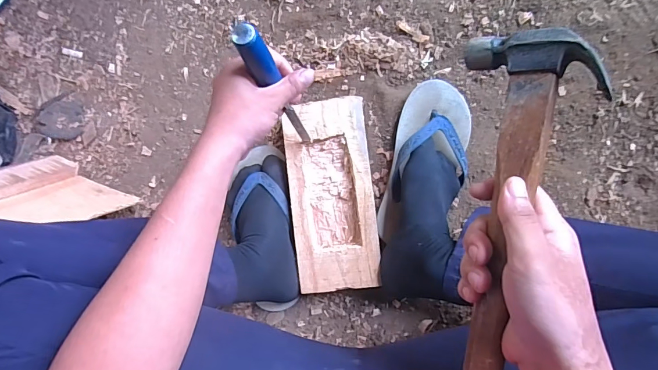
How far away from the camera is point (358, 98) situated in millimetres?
548

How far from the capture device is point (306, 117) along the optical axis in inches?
21.30

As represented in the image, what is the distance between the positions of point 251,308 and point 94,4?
539mm

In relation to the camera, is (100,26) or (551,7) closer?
(551,7)

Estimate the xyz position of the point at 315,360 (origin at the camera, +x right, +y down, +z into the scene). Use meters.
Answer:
(-0.013, 0.168, 0.366)

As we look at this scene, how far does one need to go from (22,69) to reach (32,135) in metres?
0.108

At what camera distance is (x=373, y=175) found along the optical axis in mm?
589

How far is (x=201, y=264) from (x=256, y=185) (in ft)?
0.832

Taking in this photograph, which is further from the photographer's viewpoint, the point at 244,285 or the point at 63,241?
the point at 244,285

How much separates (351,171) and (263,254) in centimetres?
16.9

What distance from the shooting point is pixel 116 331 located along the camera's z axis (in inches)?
9.75

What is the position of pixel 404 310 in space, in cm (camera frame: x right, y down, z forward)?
(11.2, 18.5, 56.3)

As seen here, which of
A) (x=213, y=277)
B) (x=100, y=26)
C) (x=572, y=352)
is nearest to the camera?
(x=572, y=352)

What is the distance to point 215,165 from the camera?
32.6 cm

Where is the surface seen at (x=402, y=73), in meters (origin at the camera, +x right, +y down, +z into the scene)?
(0.111, -0.168, 0.576)

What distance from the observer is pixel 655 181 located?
1.718ft

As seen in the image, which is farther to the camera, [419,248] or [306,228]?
[306,228]

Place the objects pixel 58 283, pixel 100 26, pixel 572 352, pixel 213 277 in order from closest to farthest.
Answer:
pixel 572 352 → pixel 58 283 → pixel 213 277 → pixel 100 26

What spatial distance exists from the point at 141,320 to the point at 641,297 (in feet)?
1.220

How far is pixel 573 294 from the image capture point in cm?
21.9

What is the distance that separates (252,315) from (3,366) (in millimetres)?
359

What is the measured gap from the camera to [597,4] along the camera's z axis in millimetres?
537

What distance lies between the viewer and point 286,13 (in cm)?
59.0
